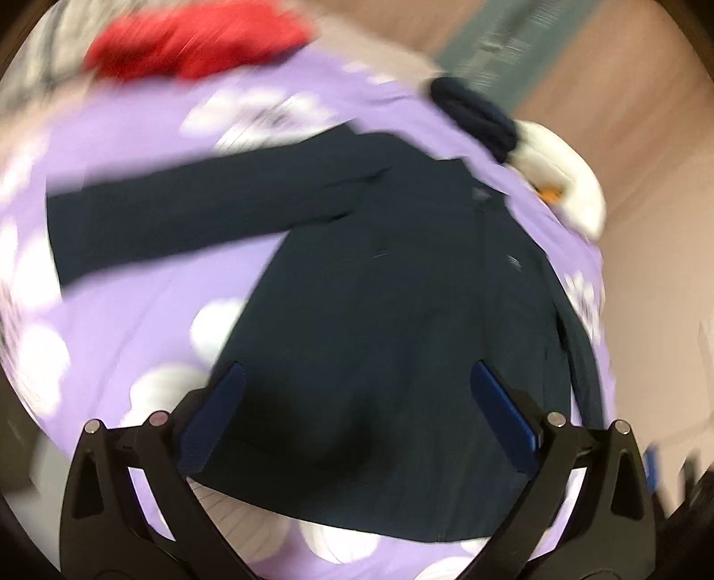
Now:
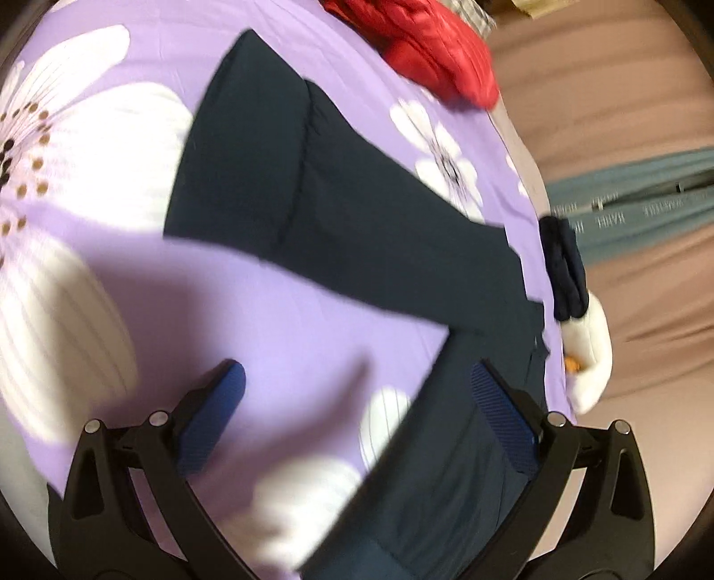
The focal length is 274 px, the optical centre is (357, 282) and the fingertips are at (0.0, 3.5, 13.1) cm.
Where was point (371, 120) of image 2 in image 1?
[156, 149]
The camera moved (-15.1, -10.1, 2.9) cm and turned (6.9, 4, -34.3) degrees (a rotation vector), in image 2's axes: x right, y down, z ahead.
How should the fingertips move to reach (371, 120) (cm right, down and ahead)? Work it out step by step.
Match in image 1: (156, 149)
Lens distortion: too large to triangulate
Estimated depth ~ 24.1 cm
Right of the camera ~ 1.4 cm
Down from the camera ~ -16.3 cm
From the fingertips = (right, down, depth) - fingertips = (1.4, -16.3, 24.1) - (0.0, 3.5, 13.1) = (1.4, -19.8, 11.0) cm
Between the fingers? no
